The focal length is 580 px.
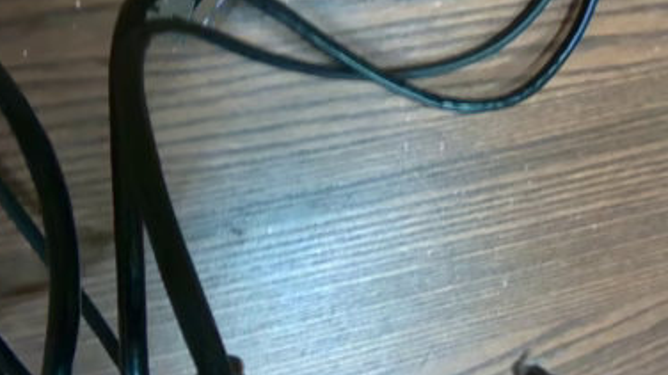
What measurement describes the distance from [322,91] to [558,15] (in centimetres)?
8.2

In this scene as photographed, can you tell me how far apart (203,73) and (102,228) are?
5.9cm

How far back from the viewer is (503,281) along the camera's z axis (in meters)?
0.23

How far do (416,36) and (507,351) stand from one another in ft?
0.47

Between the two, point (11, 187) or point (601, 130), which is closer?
point (11, 187)

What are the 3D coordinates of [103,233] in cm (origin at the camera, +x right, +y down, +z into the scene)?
(-7.1, 1.4, 18.7)

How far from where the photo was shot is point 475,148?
19.8cm

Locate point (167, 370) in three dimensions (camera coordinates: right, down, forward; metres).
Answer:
(-0.060, 0.066, 0.214)

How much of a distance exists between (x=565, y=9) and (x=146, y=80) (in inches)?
5.22

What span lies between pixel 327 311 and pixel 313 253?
2.7 cm

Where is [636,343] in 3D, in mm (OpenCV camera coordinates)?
(143, 74, 260)

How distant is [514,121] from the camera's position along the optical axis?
0.20m

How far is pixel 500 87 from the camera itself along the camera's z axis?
0.624 feet

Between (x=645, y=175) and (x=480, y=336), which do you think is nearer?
(x=645, y=175)

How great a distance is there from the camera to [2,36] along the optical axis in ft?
0.52

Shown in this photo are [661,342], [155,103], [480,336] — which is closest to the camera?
[155,103]

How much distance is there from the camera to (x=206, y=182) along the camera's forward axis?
186 millimetres

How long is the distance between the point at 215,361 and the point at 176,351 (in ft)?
0.46

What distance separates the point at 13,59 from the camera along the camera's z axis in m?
0.16

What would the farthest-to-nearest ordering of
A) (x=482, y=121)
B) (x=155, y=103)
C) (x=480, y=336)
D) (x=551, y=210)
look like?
(x=480, y=336)
(x=551, y=210)
(x=482, y=121)
(x=155, y=103)

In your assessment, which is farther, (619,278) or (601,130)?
(619,278)

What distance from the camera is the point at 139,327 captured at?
0.10 metres

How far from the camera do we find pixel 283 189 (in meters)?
0.19
